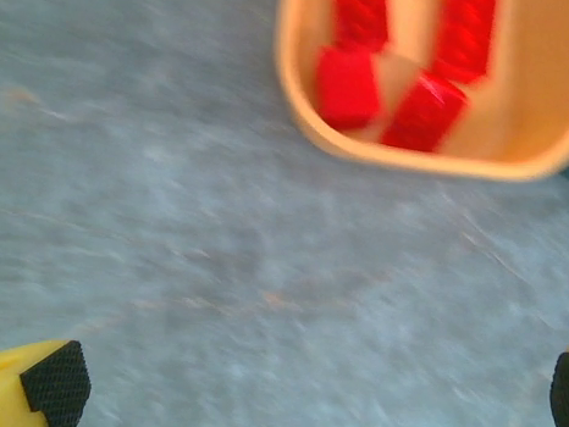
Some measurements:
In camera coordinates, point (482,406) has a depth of 28.3 cm.
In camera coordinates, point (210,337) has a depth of 27.0 cm.
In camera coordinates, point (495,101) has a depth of 29.2 cm.
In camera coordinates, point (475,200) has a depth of 29.2 cm.
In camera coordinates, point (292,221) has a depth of 28.0 cm.
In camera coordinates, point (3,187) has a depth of 26.5 cm.
